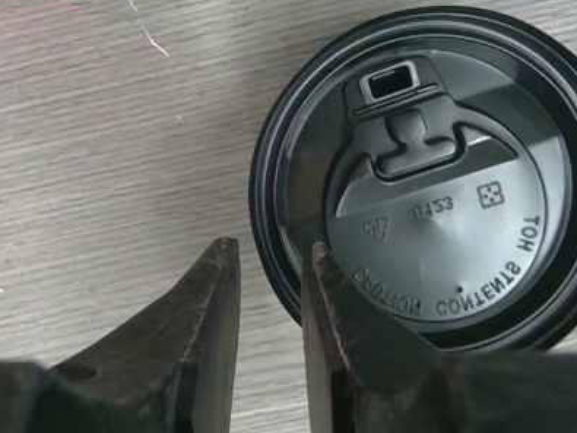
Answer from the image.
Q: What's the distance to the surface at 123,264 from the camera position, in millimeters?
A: 204 mm.
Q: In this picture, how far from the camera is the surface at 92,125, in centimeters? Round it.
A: 19 cm.
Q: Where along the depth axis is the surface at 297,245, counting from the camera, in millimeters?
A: 164 mm.
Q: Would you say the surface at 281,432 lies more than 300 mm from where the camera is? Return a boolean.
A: False
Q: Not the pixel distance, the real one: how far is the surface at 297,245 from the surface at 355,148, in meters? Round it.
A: 0.03 m.
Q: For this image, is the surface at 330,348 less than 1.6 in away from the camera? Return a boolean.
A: False
